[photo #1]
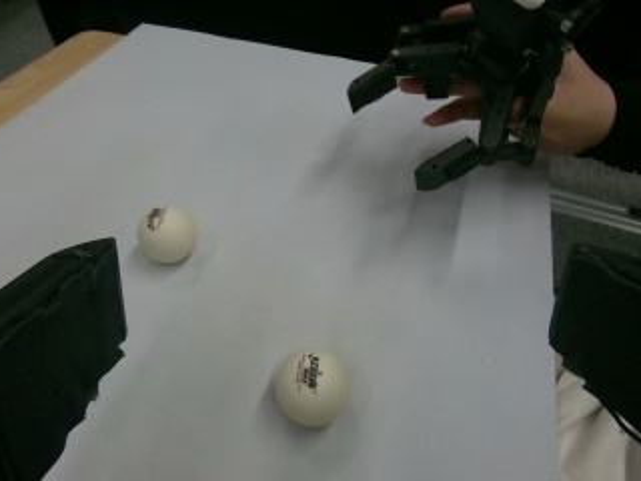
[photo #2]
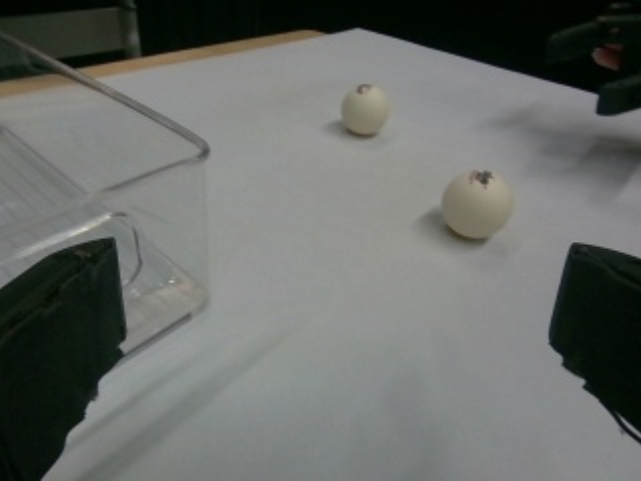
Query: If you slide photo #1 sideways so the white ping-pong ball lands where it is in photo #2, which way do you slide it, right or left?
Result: right
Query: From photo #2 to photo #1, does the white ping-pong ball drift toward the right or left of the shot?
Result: left
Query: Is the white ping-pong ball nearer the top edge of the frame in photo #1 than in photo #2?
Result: no
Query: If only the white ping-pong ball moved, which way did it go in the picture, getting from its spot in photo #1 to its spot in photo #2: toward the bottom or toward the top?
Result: toward the top
